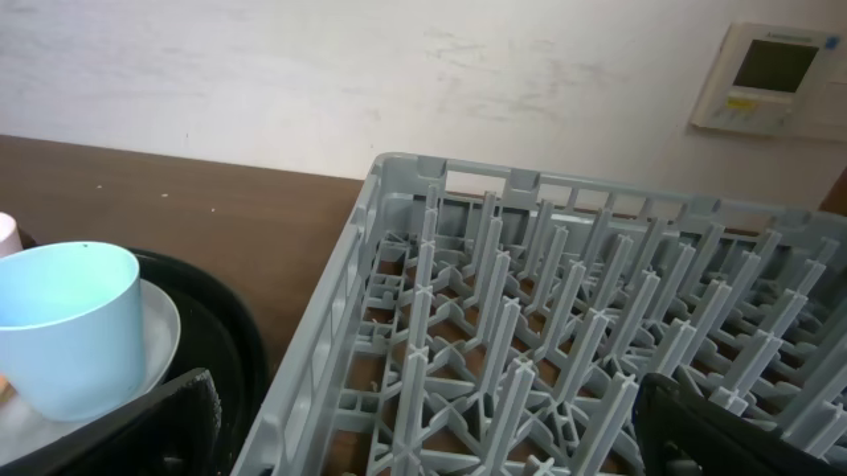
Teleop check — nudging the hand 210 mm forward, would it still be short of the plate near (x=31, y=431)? No.
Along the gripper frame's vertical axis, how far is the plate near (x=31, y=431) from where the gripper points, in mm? down by 130
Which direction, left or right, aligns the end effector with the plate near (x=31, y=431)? left
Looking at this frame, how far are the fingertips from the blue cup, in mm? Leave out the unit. 201
